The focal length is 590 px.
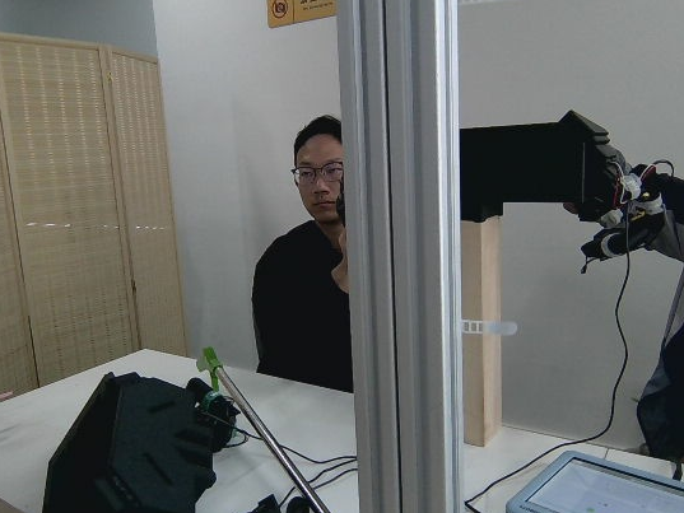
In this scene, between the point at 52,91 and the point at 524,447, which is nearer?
the point at 524,447

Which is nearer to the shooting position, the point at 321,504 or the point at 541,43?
the point at 321,504

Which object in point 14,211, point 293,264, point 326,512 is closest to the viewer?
point 326,512

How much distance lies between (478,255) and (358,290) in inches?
25.63

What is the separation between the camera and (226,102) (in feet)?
9.379

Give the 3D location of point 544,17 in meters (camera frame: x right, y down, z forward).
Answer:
(0.693, -0.821, 2.036)

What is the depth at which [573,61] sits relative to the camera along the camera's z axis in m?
2.017

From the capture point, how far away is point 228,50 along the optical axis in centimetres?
279.4

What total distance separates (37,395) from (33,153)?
935 mm

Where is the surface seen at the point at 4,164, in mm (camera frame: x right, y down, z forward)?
(-1076, -293, 1838)

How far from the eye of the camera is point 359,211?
1.131 feet

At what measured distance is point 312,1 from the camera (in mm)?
2502

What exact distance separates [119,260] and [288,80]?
1.100m

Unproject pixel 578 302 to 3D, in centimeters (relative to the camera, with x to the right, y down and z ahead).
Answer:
(85.3, 16.5, 215.7)

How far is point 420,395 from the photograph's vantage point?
1.147 ft

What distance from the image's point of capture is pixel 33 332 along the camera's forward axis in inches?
76.93

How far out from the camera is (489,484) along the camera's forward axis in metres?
0.922

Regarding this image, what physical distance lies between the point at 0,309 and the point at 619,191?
1758 mm

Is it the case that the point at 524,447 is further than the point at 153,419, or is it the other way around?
the point at 524,447

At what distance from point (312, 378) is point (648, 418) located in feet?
2.368

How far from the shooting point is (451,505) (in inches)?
14.09

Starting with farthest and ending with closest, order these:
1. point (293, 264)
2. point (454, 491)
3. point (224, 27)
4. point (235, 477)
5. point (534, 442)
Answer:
point (224, 27) > point (293, 264) > point (534, 442) > point (235, 477) > point (454, 491)

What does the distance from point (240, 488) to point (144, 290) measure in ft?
5.096
